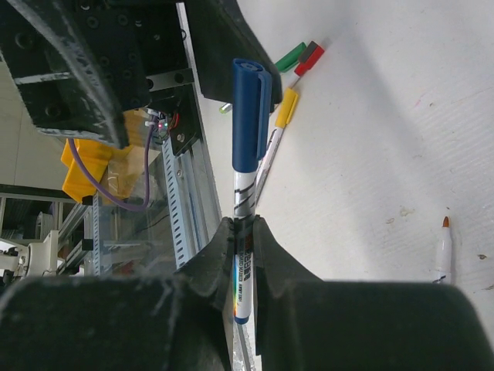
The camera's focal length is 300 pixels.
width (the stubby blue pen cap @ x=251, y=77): 1.3 centimeters
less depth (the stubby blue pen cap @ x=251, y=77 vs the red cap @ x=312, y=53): the stubby blue pen cap
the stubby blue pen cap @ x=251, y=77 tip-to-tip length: 4.1 centimeters
